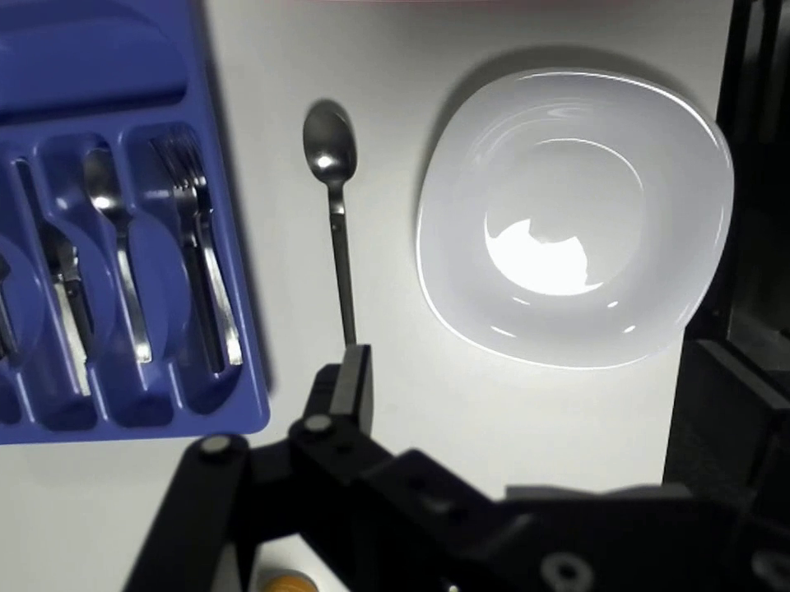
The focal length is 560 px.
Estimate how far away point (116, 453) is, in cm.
53.5
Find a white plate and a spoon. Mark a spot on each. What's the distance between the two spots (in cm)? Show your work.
White plate: at (577, 202), depth: about 42.6 cm
Spoon: at (328, 141), depth: about 41.2 cm
Gap across the image: about 19.1 cm
Depth gap = 42.6 - 41.2 = 1.4 cm
Straight-line distance = sqrt(gap across the image^2 + depth gap^2) = sqrt(19.1^2 + 1.4^2) = 19.2 cm
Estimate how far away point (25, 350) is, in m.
0.478
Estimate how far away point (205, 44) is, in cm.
42.4
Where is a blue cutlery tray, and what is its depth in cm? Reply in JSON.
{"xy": [39, 80], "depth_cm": 44.4}
